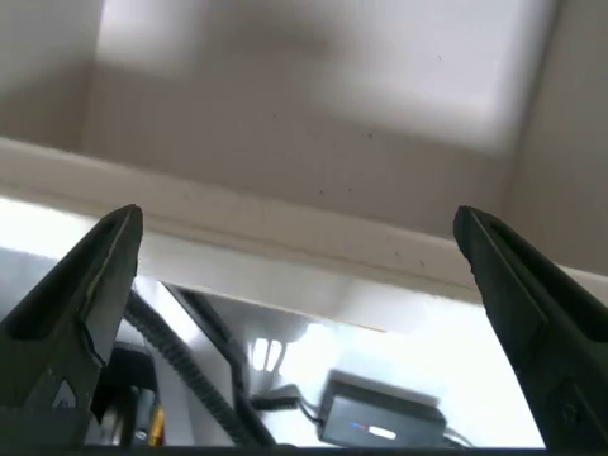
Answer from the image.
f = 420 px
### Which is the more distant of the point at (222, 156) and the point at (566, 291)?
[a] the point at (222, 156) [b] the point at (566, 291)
[a] the point at (222, 156)

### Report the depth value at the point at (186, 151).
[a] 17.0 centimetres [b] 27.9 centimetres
[b] 27.9 centimetres

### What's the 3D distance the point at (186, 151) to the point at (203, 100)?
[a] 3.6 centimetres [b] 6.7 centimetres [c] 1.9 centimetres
[a] 3.6 centimetres

